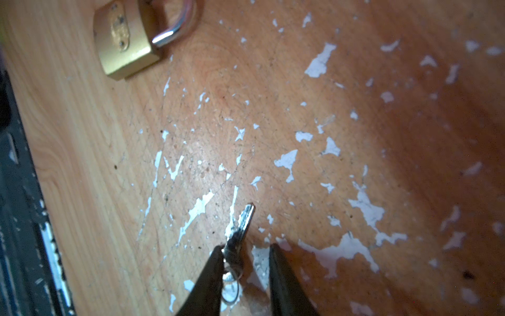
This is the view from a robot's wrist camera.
**Question:** If you cut the photo vertically between the key near (240,227) and the small padlock near (122,46), would the small padlock near (122,46) be on the right-hand piece?
[1] no
[2] yes
**Answer:** 1

**Question:** Suppose someone at the camera is told the key near (240,227) is leftward of the small padlock near (122,46). Were they told the truth?
[1] no
[2] yes
**Answer:** 1

**Question:** Which of the key near (240,227) or the small padlock near (122,46) sits with a smaller gap to the image's lower border?
[1] the small padlock
[2] the key
**Answer:** 2

